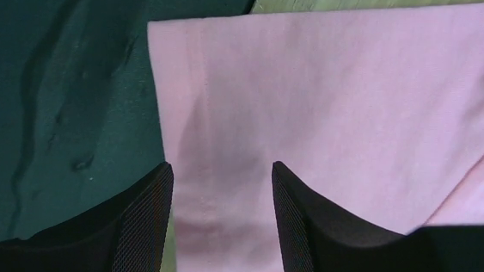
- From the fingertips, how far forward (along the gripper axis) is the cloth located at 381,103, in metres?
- About 0.026 metres, forward only.
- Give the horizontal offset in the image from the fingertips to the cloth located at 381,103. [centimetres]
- Should be 7.3 centimetres right.
